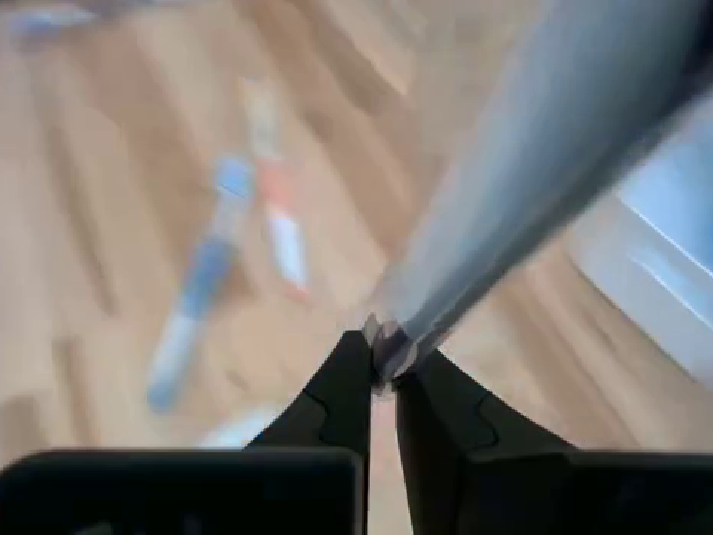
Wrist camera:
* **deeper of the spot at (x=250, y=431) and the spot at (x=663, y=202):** spot at (x=663, y=202)
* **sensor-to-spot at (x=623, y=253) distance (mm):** 324
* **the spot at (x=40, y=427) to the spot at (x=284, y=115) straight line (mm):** 281
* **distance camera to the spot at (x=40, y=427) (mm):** 279
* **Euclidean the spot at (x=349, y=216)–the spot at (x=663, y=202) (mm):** 231
